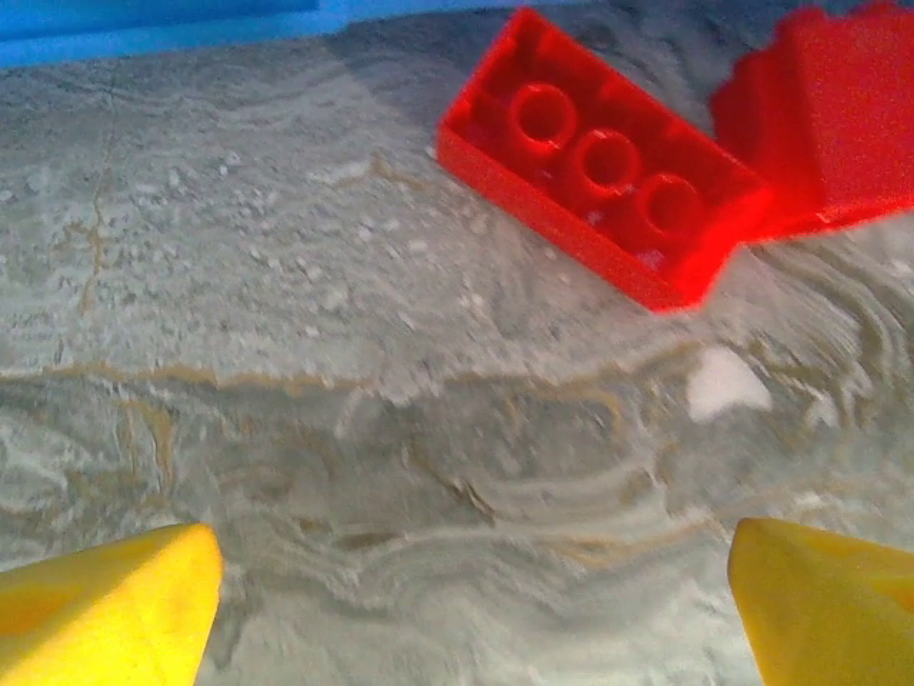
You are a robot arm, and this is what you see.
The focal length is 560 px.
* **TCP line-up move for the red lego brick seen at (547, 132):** right by 15 millimeters, up by 61 millimeters
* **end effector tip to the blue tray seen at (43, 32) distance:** 118 millimeters
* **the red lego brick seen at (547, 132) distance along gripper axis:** 55 millimeters
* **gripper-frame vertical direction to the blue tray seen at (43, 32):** up
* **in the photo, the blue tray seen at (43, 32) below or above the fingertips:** above
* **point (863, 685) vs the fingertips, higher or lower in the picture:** lower
